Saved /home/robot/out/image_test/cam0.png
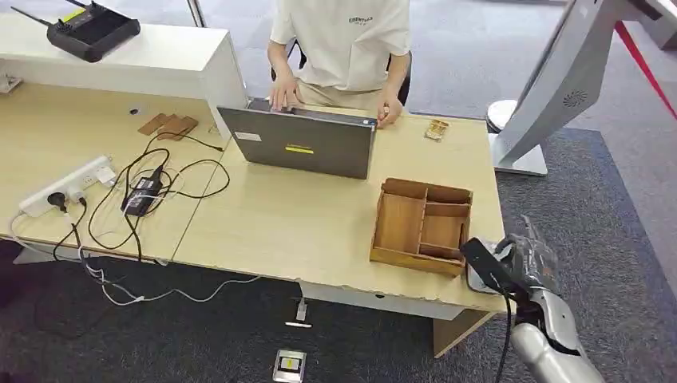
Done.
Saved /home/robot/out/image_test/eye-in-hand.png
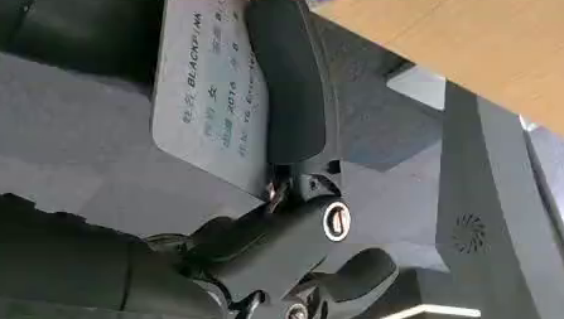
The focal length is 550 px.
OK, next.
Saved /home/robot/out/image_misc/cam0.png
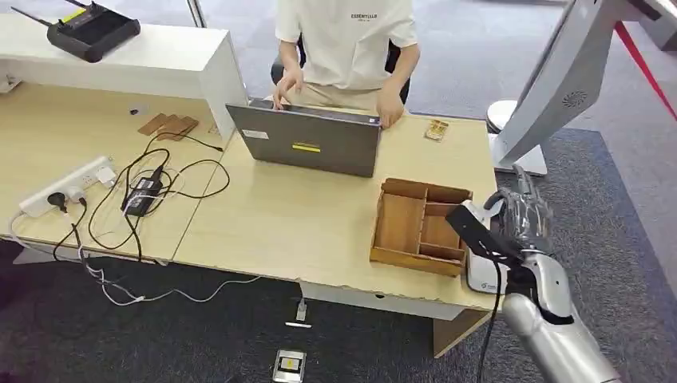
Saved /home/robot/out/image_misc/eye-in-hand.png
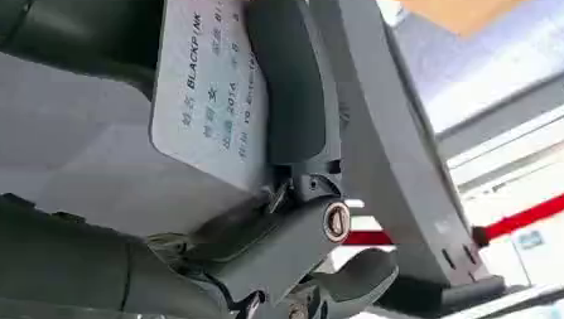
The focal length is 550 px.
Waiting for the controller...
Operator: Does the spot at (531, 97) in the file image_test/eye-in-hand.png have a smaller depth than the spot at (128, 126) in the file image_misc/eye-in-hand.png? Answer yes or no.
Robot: yes
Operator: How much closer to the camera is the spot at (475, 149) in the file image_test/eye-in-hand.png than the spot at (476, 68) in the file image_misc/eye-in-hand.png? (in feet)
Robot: 5.5 feet
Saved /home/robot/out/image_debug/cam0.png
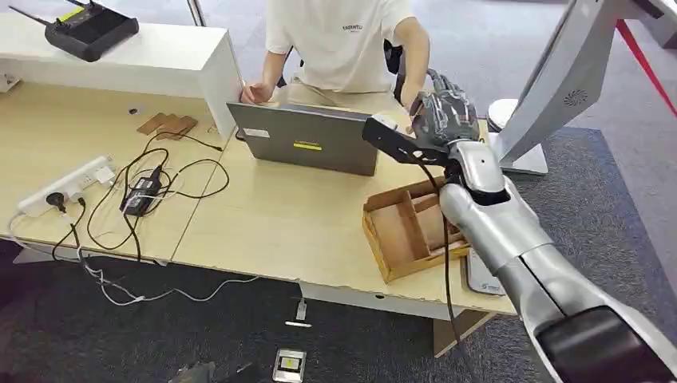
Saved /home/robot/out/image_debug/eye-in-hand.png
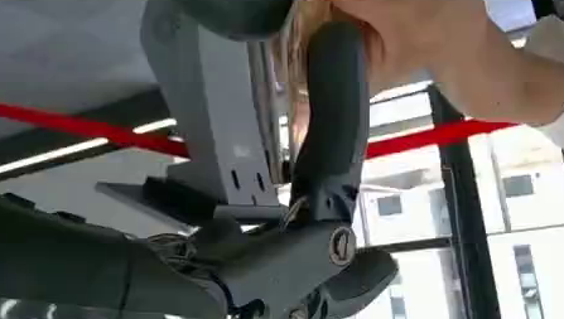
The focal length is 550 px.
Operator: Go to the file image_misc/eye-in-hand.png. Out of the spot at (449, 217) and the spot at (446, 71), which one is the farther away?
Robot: the spot at (446, 71)
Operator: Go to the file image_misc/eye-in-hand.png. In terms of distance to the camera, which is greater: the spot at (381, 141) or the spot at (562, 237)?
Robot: the spot at (562, 237)
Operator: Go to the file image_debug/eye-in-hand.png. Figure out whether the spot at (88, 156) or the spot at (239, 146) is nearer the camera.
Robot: the spot at (239, 146)
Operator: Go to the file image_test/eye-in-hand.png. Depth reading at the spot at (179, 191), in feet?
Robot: ~7.4 feet
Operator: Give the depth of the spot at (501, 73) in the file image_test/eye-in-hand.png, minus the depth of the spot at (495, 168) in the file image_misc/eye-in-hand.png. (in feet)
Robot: -12.6 feet
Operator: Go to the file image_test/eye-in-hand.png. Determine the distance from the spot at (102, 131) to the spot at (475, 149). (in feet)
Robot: ~3.8 feet
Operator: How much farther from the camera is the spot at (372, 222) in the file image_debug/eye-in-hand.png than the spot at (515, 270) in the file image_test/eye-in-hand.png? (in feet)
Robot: 9.9 feet
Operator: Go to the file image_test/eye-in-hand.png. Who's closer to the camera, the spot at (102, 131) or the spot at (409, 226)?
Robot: the spot at (102, 131)
